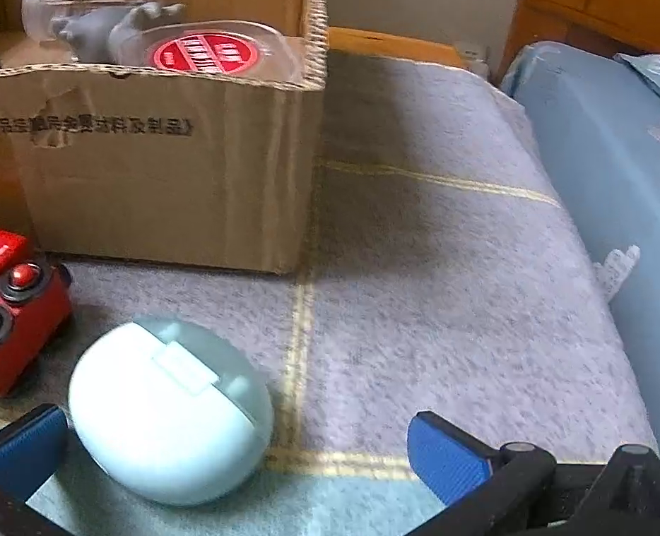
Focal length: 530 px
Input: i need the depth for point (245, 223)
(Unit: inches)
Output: About 6.7 inches.
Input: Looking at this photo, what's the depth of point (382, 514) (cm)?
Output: The camera is 13.6 centimetres from point (382, 514).
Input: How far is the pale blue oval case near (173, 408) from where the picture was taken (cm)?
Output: 12.4 centimetres, roughly.
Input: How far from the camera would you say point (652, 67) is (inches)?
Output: Depth: 31.7 inches.
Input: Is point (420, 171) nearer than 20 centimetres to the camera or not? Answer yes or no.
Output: no
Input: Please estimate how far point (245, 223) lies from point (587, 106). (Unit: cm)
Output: It comes to 71.0 centimetres.
